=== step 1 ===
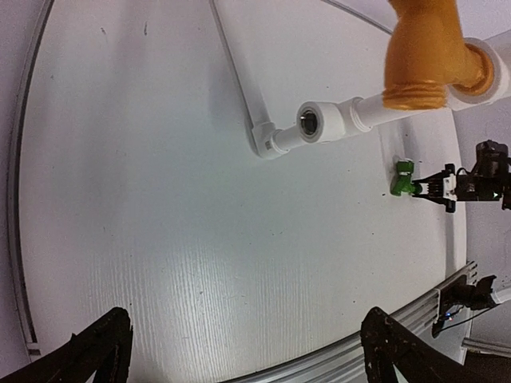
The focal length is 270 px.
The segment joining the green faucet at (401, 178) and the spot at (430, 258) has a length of 0.25 m.
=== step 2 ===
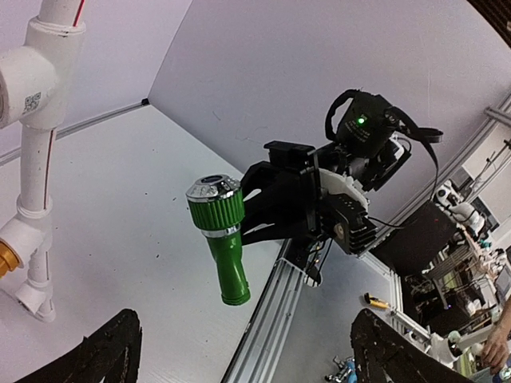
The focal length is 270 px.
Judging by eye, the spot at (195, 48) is 0.88 m from the camera.
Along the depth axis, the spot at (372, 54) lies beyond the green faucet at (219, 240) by 0.51 m.
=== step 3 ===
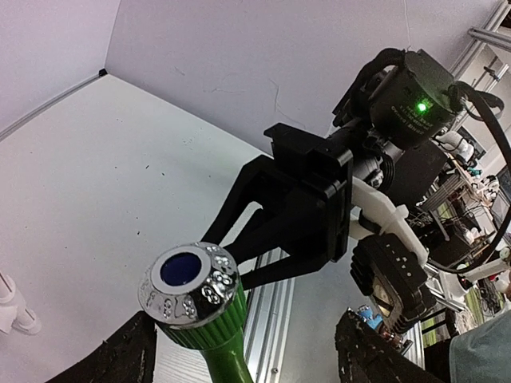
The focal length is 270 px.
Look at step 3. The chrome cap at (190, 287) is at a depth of 0.09 m.
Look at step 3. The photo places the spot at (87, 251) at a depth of 0.44 m.
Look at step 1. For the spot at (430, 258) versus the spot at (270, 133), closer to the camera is the spot at (270, 133).
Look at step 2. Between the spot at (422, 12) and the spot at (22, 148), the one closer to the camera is the spot at (22, 148).
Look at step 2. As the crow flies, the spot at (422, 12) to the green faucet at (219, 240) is 0.86 m.
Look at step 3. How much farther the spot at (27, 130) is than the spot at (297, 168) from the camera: 0.38 m.
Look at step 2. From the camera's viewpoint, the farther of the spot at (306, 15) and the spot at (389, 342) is the spot at (306, 15).
